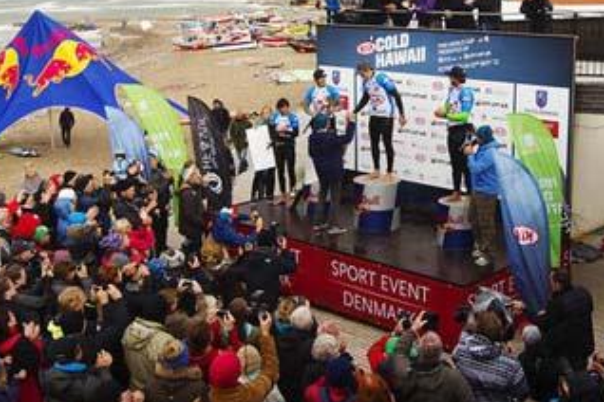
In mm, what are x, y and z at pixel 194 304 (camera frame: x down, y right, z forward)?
(841, -874, 7235)

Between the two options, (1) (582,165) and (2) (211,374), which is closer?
(2) (211,374)

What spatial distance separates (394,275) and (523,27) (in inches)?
181

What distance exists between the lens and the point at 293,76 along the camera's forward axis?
3652 cm

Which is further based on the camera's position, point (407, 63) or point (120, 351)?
point (407, 63)

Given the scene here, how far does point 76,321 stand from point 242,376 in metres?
1.59

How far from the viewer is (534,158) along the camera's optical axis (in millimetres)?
10238

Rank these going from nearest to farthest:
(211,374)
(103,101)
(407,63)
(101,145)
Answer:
1. (211,374)
2. (407,63)
3. (103,101)
4. (101,145)

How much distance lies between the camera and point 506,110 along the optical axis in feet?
41.1

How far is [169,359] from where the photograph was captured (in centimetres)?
595

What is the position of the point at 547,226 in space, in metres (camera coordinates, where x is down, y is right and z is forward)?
(0.27, 2.62, 9.45)

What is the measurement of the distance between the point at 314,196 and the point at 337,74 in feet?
7.14

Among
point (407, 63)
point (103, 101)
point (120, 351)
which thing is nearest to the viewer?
point (120, 351)

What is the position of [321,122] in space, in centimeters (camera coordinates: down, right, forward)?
(-111, 28, 1242)

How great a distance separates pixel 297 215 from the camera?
13390mm

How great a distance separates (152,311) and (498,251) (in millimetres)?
5526

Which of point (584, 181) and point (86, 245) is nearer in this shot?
point (86, 245)

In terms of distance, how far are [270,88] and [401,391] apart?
29309 millimetres

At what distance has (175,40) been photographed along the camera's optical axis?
60022mm

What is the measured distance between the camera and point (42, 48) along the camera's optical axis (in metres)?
18.0

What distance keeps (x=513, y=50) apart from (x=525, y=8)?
0.73 meters

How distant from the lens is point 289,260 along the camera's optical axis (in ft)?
28.7

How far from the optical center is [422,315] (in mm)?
7080
